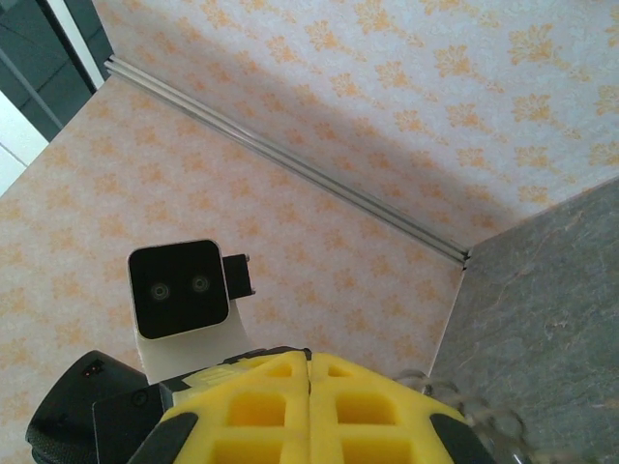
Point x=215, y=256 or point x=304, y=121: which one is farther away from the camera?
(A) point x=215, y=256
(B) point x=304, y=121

(B) point x=304, y=121

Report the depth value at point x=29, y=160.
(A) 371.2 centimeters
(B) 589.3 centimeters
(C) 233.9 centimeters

(C) 233.9 centimeters

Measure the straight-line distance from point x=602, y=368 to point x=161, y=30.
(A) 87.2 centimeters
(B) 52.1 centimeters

(A) 87.2 centimeters

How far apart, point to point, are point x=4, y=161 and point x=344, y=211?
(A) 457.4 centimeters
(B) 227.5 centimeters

(B) 227.5 centimeters

